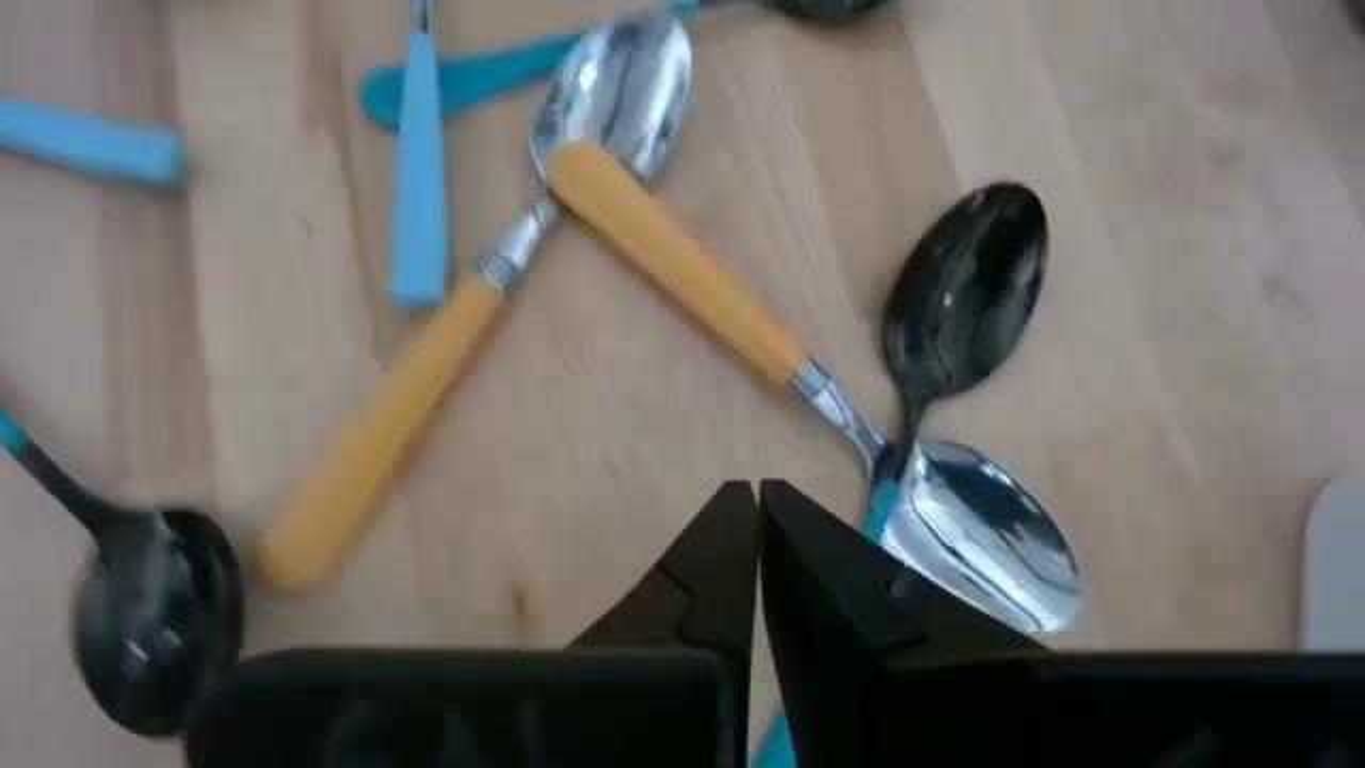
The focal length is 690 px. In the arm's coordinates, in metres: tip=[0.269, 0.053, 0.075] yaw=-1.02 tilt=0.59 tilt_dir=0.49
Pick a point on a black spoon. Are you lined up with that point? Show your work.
Black spoon: at (158, 598)
Spot straight below the gripper: (714, 523)
Error right in the picture ≈ -0.131 m
Error up in the picture ≈ -0.018 m
Picture right, in the arm's axes = (cos(yaw), sin(yaw)) = (cos(-1.02), sin(-1.02)) = (0.523, -0.852)
Picture up, in the arm's axes = (-sin(yaw), cos(yaw)) = (0.852, 0.523)
Move = error right × picture right + error up × picture up = -0.131 × (0.523, -0.852) + (-0.018) × (0.852, 0.523) = (-0.084, 0.102) m
Goal = tip + move = (0.269, 0.053) + (-0.084, 0.102) = (0.185, 0.155) m
Distance to move = √((-0.084)² + 0.102²) = 0.132 m
Lined up (within 0.02 m)? 0.132 ≥ 0.02, so no
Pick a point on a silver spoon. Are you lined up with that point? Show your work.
Silver spoon: at (613, 105)
Spot straight below the gripper: (714, 523)
Error right in the picture ≈ -0.030 m
Error up in the picture ≈ 0.118 m
Picture right, in the arm's axes = (cos(yaw), sin(yaw)) = (cos(-1.02), sin(-1.02)) = (0.523, -0.852)
Picture up, in the arm's axes = (-sin(yaw), cos(yaw)) = (0.852, 0.523)
Move = error right × picture right + error up × picture up = -0.030 × (0.523, -0.852) + 0.118 × (0.852, 0.523) = (0.085, 0.087) m
Goal = tip + move = (0.269, 0.053) + (0.085, 0.087) = (0.354, 0.140) m
Distance to move = √(0.085² + 0.087²) = 0.122 m
Lined up (within 0.02 m)? 0.122 ≥ 0.02, so no
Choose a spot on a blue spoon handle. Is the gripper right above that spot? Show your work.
Blue spoon handle: at (111, 150)
Spot straight below the gripper: (714, 523)
Error right in the picture ≈ -0.170 m
Error up in the picture ≈ 0.101 m
Picture right, in the arm's axes = (cos(yaw), sin(yaw)) = (cos(-1.02), sin(-1.02)) = (0.523, -0.852)
Picture up, in the arm's axes = (-sin(yaw), cos(yaw)) = (0.852, 0.523)
Move = error right × picture right + error up × picture up = -0.170 × (0.523, -0.852) + 0.101 × (0.852, 0.523) = (-0.003, 0.198) m
Goal = tip + move = (0.269, 0.053) + (-0.003, 0.198) = (0.266, 0.251) m
Distance to move = √((-0.003)² + 0.198²) = 0.198 m
Lined up (within 0.02 m)? 0.198 ≥ 0.02, so no
